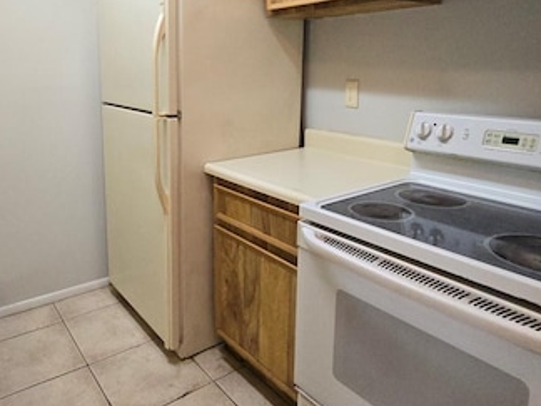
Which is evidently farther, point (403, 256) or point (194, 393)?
point (194, 393)

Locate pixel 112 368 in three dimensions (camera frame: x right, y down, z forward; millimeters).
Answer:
(-714, 717, 2018)

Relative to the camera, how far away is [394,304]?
45.2 inches

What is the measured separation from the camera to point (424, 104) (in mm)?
1710

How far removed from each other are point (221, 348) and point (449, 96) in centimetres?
150

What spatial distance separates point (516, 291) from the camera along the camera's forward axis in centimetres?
95

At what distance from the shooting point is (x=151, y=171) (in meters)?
1.90

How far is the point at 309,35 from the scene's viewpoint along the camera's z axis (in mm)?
2078

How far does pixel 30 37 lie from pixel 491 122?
211cm

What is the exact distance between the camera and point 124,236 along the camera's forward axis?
2.29m

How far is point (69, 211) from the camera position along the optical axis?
2.43 metres

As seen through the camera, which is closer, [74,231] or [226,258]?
[226,258]

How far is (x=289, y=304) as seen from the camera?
1.64 meters

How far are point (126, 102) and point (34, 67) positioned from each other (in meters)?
0.60

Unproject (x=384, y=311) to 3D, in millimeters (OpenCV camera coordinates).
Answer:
(276, 258, 1187)

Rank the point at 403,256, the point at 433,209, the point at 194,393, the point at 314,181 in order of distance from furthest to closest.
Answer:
the point at 194,393
the point at 314,181
the point at 433,209
the point at 403,256

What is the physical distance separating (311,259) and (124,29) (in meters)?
1.36

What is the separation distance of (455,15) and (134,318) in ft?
6.76

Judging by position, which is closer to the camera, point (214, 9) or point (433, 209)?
point (433, 209)

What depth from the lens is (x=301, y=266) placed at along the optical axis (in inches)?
55.2

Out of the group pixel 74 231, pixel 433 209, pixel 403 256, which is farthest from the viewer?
pixel 74 231

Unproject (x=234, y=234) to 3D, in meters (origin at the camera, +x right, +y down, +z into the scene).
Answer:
(-0.16, 0.11, 1.81)

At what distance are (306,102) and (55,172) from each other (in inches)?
55.7
